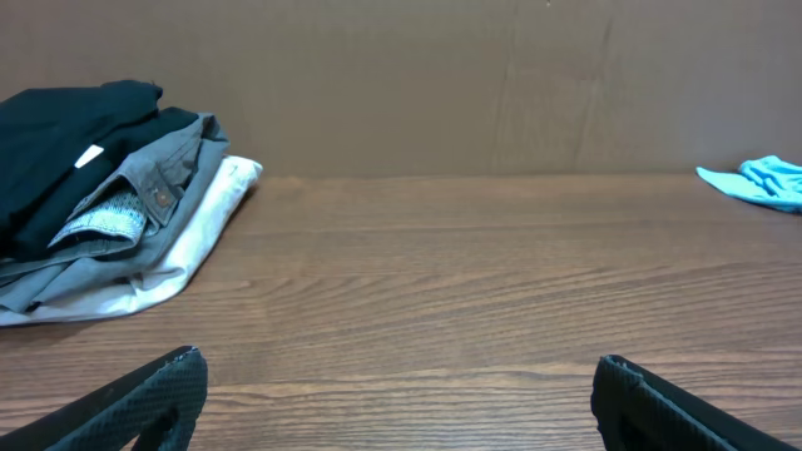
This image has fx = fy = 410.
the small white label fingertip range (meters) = 0.37
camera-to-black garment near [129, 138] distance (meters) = 0.37
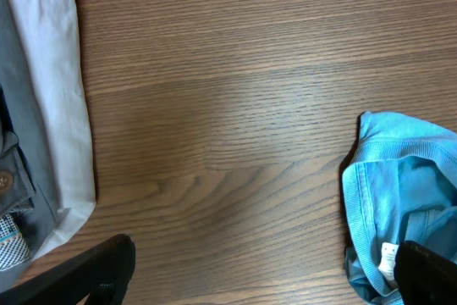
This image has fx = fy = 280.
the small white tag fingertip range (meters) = 0.20
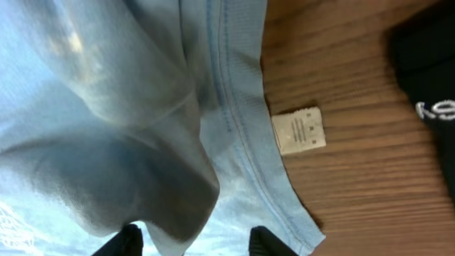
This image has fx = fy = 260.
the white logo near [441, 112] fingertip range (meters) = 0.11
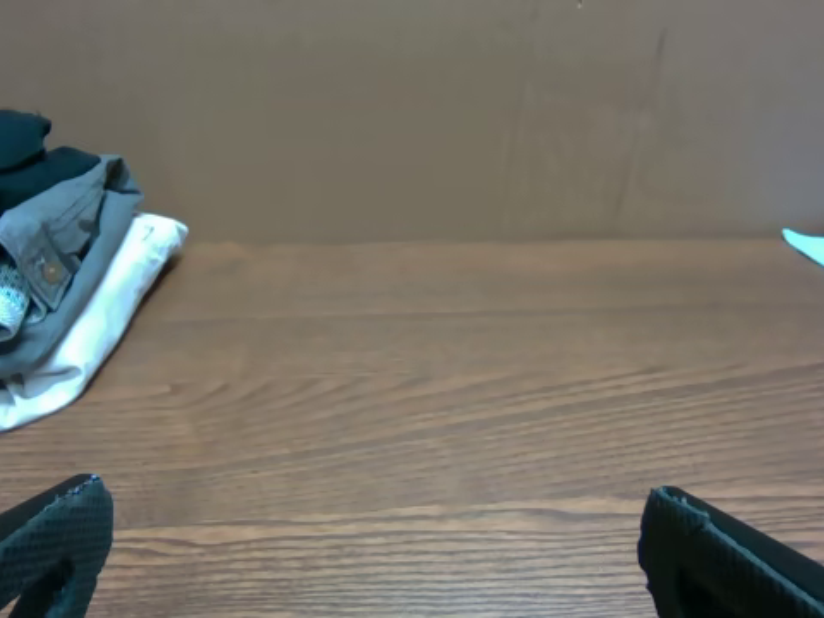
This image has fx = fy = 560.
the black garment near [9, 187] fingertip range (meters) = 0.39
